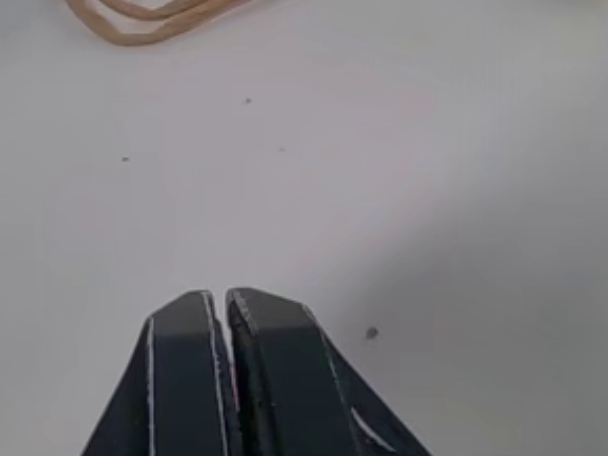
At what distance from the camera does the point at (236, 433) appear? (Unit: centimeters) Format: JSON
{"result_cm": 6.9}
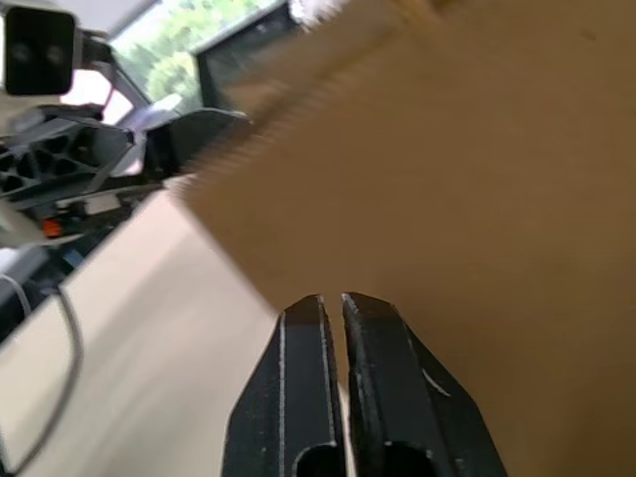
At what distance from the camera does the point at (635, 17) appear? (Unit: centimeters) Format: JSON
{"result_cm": 8.1}
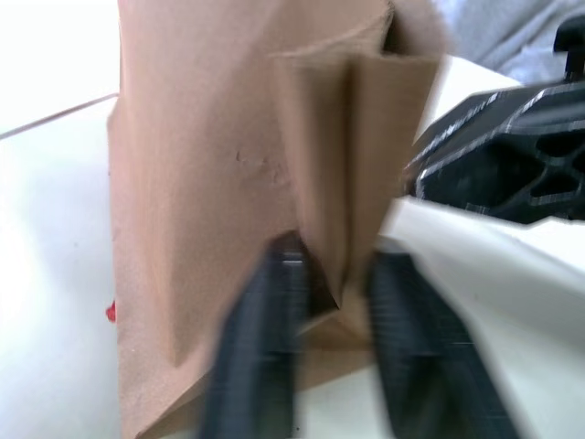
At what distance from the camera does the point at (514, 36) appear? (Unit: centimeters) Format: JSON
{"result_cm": 59.9}
